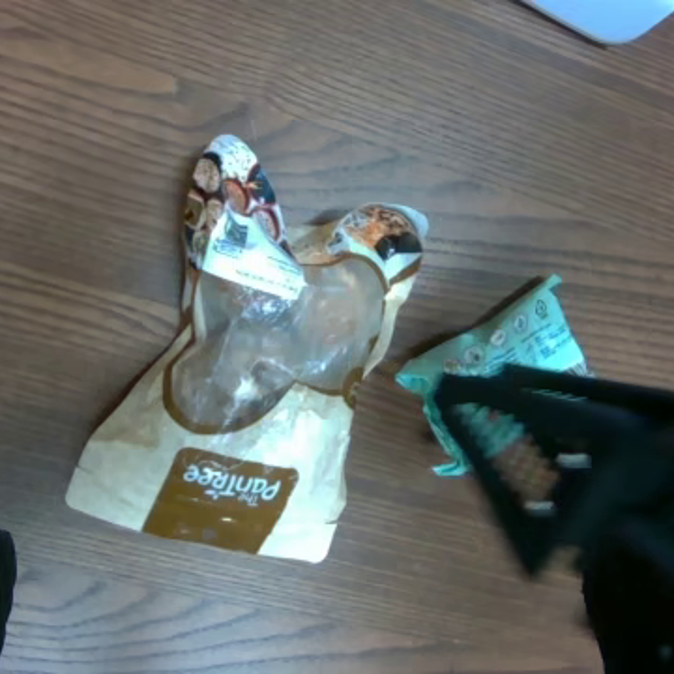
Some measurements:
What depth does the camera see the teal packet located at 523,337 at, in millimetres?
351
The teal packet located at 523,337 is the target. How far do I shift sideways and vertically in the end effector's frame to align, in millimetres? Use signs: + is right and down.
132, 82
